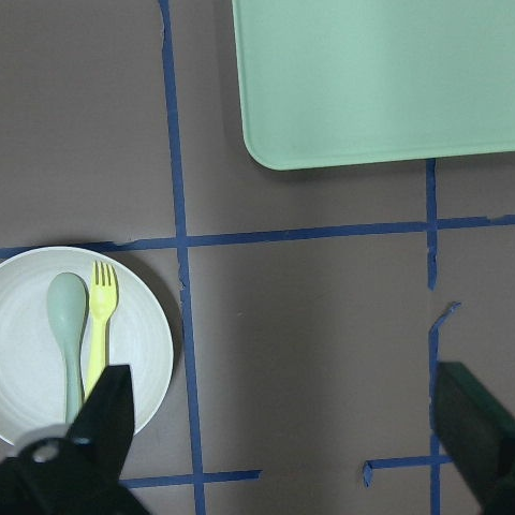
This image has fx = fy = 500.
How much distance separates the camera from the pale-yellow fork near 97,332 in inches? Round it. 19
The pale-yellow fork near 97,332: left or right of the hand? left
